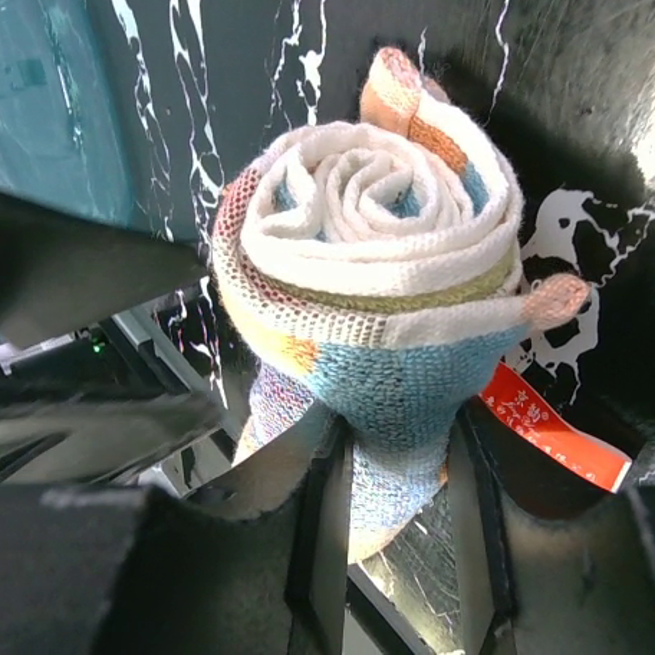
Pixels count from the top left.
With respect to the gripper tips, the lateral displacement of the label is twenty-six millimetres to the right.
